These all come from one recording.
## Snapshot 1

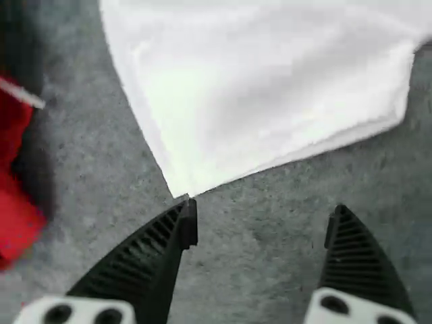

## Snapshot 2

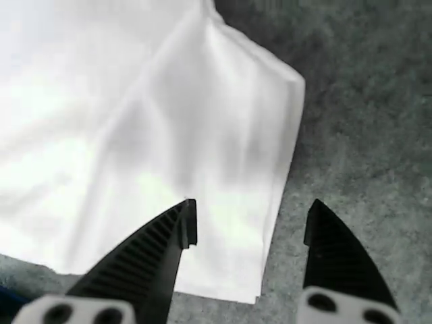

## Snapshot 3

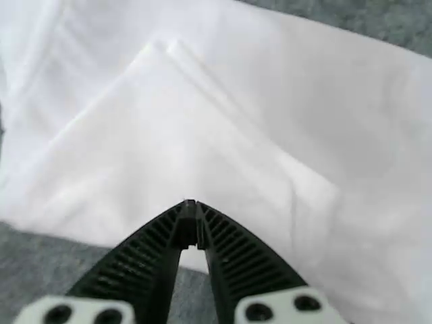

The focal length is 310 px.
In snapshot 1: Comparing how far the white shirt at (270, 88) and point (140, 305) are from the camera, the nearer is point (140, 305).
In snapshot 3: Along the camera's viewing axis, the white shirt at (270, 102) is 6.3 inches out.
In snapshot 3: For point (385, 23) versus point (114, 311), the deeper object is point (385, 23).
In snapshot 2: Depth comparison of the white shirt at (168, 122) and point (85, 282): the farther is the white shirt at (168, 122).
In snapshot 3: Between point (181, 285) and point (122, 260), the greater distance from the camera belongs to point (181, 285).
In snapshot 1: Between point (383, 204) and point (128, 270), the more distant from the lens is point (383, 204).
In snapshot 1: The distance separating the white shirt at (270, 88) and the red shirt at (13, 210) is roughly 5.4 inches.
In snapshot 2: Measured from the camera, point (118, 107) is 5.5 inches away.
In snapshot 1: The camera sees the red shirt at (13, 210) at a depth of 5.8 inches.
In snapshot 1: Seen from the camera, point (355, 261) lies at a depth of 3.5 inches.
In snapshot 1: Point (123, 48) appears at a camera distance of 5.9 inches.
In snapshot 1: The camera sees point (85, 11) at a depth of 5.9 inches.
